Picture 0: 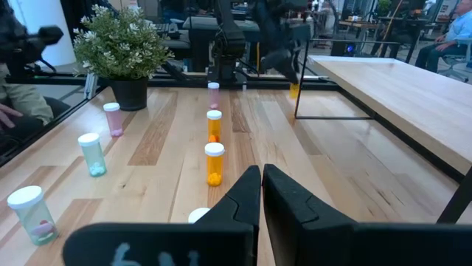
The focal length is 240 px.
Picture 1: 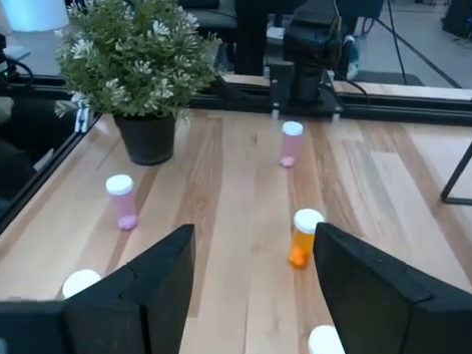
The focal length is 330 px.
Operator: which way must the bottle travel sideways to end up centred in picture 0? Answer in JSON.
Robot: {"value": "right"}
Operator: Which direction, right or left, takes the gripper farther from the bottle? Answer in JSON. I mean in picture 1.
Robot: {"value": "left"}
